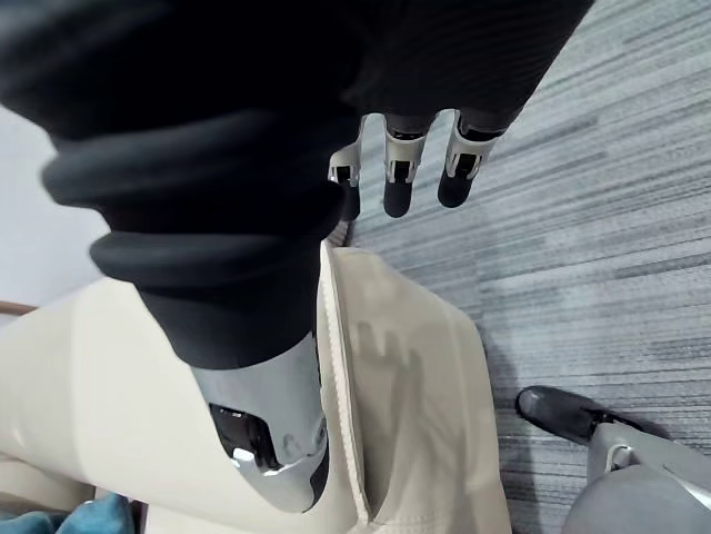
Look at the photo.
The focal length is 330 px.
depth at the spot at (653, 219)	52 centimeters
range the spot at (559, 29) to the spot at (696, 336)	62 centimeters
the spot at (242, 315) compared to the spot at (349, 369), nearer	The spot at (242, 315)
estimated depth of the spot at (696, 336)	47 centimeters
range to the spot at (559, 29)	6 centimeters
